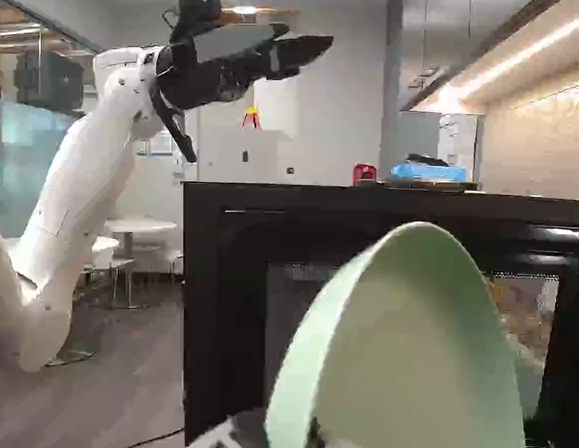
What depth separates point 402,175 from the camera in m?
1.773

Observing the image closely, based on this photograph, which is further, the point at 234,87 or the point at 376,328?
the point at 234,87

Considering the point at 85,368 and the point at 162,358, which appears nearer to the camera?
the point at 85,368

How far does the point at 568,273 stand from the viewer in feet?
1.438

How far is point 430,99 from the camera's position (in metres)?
1.700

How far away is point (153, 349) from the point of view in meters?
3.375

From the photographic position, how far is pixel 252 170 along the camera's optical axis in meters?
5.006

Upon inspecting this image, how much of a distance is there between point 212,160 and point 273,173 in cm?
62.8

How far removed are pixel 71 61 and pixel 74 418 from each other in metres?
3.437

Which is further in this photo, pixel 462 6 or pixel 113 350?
pixel 113 350

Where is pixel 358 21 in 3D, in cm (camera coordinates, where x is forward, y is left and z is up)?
(510.7, -70.8, 208.1)

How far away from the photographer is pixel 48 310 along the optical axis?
543 millimetres

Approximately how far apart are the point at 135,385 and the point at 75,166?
2484 millimetres

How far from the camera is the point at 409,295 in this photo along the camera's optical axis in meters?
0.196

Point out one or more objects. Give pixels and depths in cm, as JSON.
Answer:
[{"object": "plate", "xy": [407, 381], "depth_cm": 19.2}]

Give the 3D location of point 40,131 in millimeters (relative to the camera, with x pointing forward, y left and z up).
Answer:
(3937, 2035, 798)

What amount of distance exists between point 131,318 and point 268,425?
438.1 cm

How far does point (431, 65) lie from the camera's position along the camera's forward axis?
1.481 m
